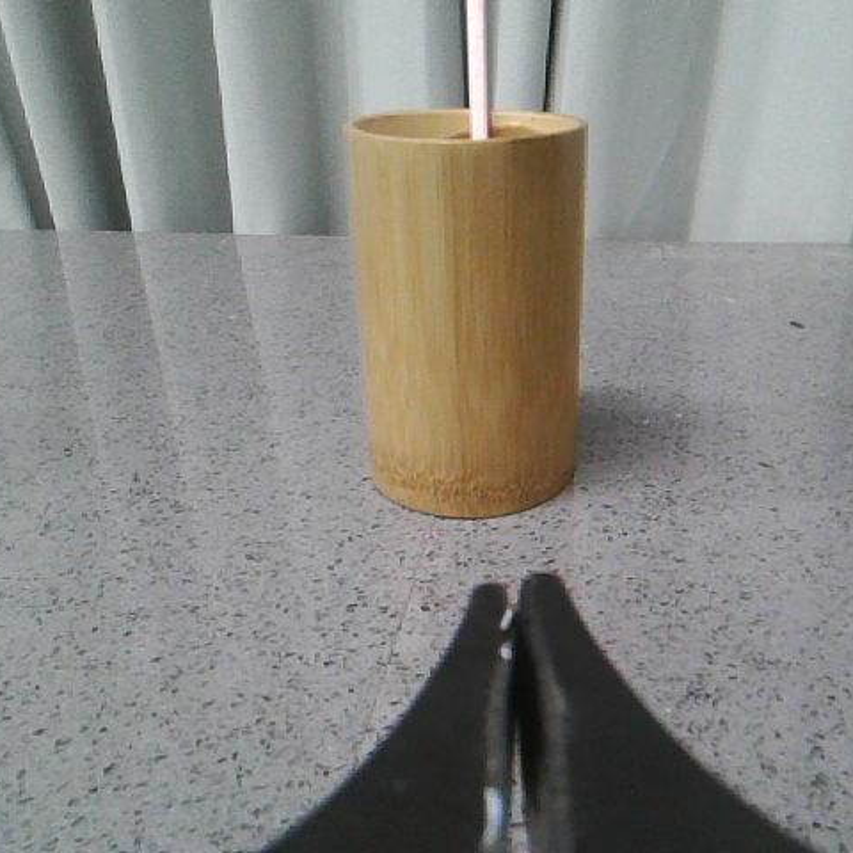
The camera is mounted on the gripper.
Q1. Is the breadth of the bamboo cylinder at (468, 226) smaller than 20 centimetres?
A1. yes

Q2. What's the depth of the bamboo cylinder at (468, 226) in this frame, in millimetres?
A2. About 260 millimetres.

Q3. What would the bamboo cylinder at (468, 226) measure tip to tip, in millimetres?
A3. Looks like 147 millimetres.

